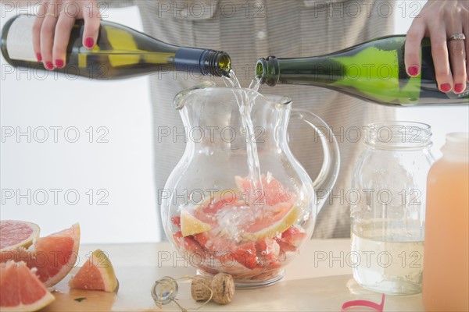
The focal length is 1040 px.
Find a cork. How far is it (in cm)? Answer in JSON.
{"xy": [215, 285], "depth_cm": 111.3}
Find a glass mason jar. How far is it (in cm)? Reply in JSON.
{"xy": [391, 207], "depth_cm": 115.7}
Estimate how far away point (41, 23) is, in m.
1.341
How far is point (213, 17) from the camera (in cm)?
150.4
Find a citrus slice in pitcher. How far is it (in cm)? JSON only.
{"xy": [191, 225], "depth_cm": 112.9}
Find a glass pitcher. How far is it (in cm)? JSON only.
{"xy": [238, 196], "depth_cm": 114.1}
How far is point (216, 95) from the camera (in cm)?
115.0
